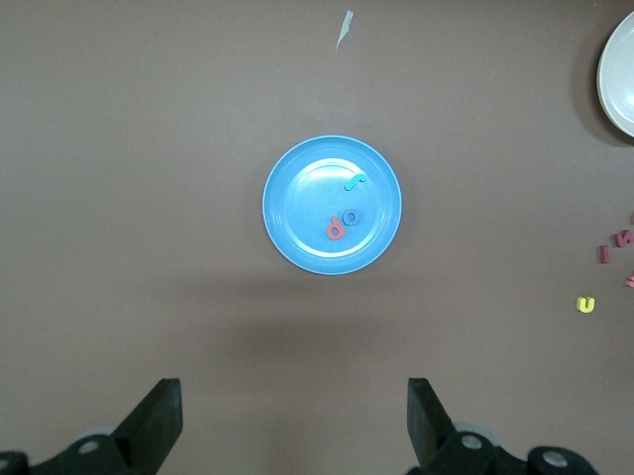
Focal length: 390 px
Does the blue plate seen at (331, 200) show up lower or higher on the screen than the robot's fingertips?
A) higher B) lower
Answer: A)
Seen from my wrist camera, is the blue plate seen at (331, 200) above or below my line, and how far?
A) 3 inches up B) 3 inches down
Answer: A)
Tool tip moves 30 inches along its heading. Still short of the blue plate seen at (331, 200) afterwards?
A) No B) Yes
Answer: A)
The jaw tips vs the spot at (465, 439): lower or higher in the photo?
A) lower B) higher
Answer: B)
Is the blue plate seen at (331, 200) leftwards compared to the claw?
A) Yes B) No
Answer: B)
